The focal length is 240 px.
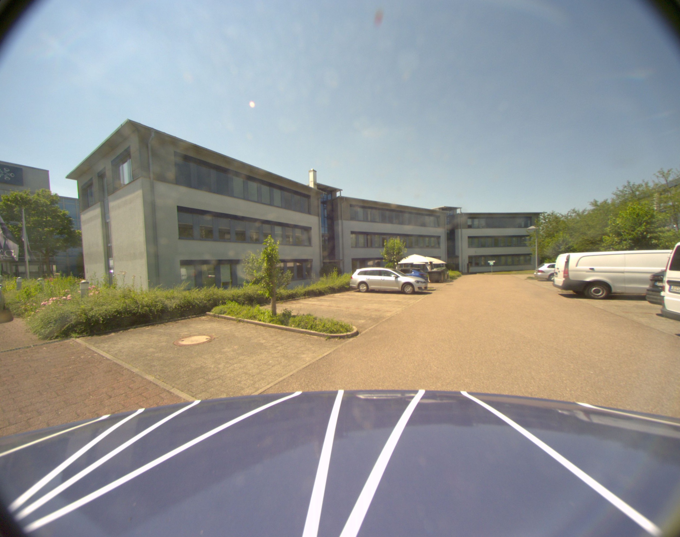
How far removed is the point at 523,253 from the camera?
135 feet

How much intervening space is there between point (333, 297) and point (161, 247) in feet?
32.8

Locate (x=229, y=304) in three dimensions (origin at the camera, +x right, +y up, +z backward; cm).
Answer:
(-393, -115, -838)

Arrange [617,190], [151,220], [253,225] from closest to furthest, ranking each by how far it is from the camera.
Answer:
[151,220] → [253,225] → [617,190]

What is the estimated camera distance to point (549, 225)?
31142 mm

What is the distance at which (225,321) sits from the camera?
6987 millimetres

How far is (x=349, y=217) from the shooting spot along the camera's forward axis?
91.8ft

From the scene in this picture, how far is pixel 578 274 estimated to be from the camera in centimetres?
955

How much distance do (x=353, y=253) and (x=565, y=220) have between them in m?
27.9

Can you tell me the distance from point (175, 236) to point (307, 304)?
30.9 feet

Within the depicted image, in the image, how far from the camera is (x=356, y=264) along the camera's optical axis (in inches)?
1245

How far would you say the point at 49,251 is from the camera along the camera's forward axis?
1064 inches

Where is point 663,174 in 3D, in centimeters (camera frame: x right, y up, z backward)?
(2815, 846, -2084)

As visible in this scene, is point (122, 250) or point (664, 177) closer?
point (122, 250)

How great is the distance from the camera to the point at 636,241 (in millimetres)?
10265

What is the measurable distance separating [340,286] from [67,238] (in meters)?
37.4

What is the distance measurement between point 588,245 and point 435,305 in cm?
2824

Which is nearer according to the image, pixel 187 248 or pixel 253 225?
pixel 187 248

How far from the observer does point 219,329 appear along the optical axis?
6.55 meters

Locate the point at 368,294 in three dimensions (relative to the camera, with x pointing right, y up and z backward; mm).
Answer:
(1591, -1387, -14101)

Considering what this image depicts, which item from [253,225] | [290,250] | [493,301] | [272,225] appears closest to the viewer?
[493,301]

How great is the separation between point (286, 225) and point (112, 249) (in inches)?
469

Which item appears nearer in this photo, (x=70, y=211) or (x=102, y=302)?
(x=102, y=302)
